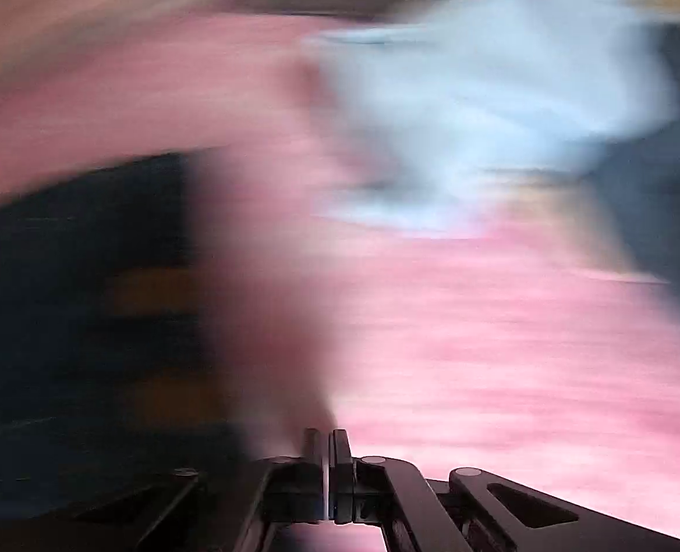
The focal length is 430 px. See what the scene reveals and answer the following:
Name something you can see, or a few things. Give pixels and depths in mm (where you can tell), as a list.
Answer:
- jeans (8,312)
- pink cover (503,370): 183 mm

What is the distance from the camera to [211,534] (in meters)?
0.061

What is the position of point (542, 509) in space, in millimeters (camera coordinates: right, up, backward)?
(40, -44, -69)

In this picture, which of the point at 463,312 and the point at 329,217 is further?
the point at 329,217

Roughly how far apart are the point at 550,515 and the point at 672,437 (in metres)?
0.149

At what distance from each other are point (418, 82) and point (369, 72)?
1.23 inches

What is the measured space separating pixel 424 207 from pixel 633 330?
0.430 ft

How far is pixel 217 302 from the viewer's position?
0.213 m

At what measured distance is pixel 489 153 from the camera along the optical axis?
0.214m

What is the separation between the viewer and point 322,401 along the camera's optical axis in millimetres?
176

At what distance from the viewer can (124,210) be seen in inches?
9.85

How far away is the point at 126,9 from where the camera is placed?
0.479 meters

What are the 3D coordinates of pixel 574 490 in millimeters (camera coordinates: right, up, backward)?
(98, -84, -143)

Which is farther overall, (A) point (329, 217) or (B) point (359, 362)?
(A) point (329, 217)

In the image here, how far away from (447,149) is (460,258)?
0.059 m

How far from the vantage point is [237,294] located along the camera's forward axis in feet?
0.709

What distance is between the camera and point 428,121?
8.79 inches

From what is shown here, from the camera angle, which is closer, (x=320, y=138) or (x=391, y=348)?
(x=391, y=348)
